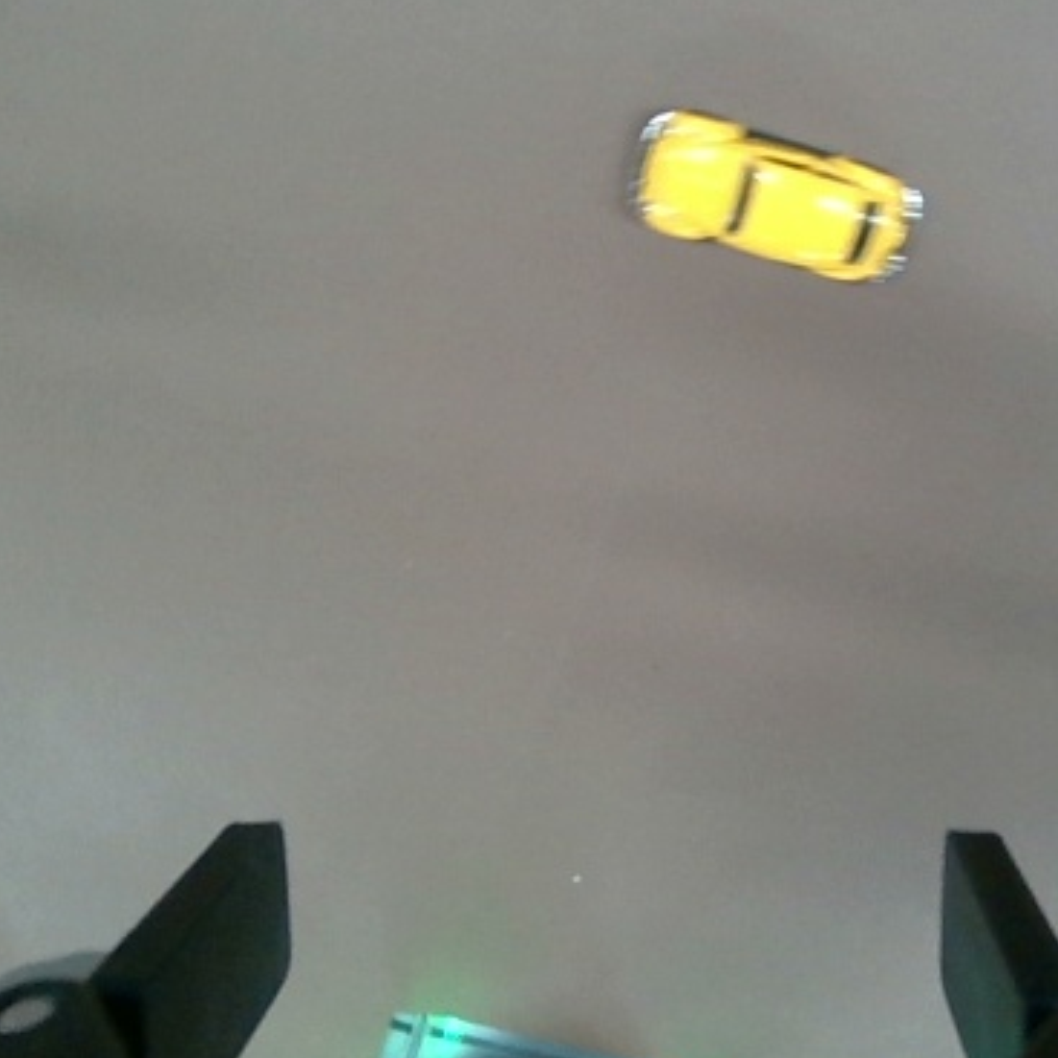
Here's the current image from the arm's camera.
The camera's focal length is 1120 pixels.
Q1. Roughly how long would you say the yellow beetle car is?
(a) 112 mm
(b) 58 mm
A1. (a) 112 mm

Q2. is the yellow beetle car thinner than 30 mm across
(a) No
(b) Yes
A2. (a) No

Q3. Estimate how far from the lens the yellow beetle car is.
(a) 423 mm
(b) 876 mm
(c) 205 mm
(d) 99 mm
A3. (a) 423 mm

